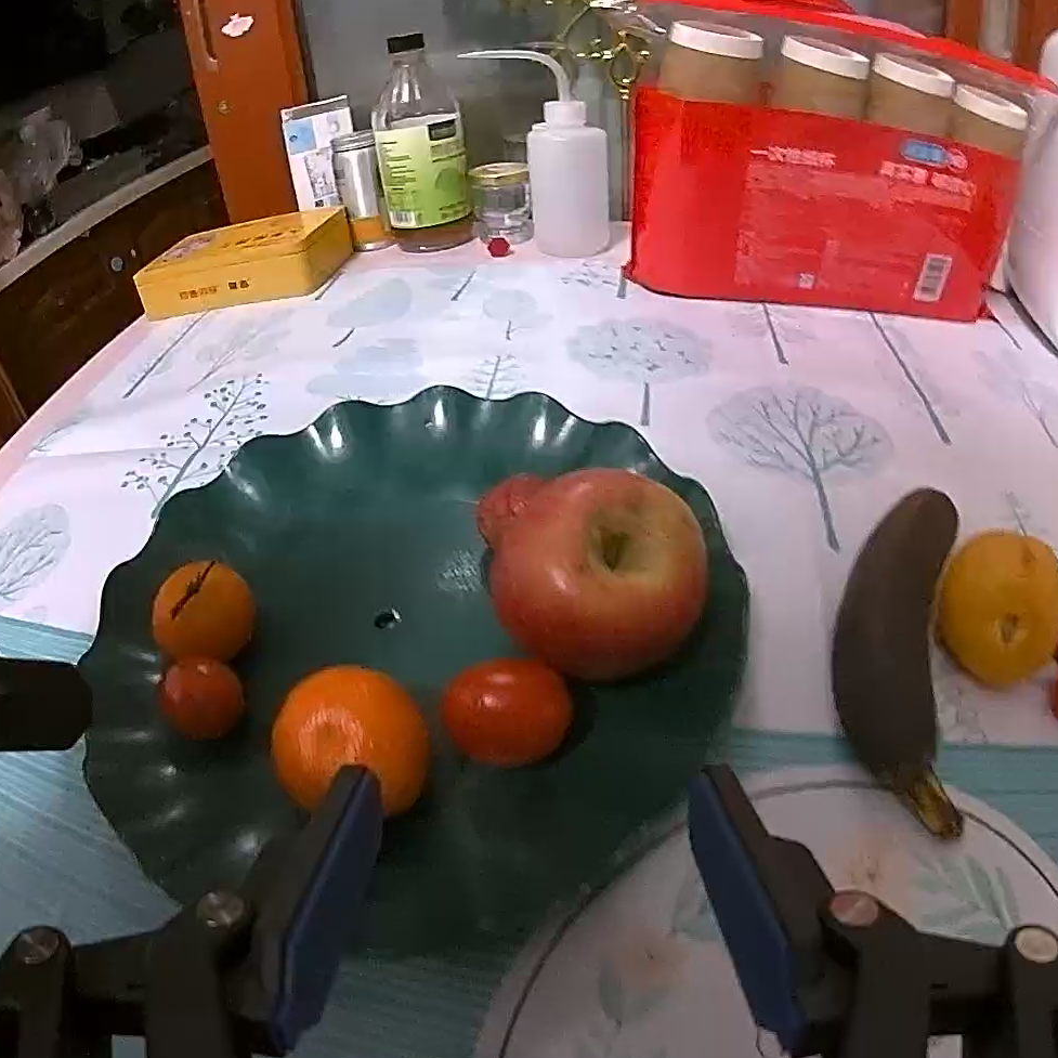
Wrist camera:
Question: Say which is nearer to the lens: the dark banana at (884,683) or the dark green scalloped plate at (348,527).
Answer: In the depth comparison of the dark banana at (884,683) and the dark green scalloped plate at (348,527), the closer one is the dark banana.

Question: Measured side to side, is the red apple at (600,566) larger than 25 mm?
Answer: Yes.

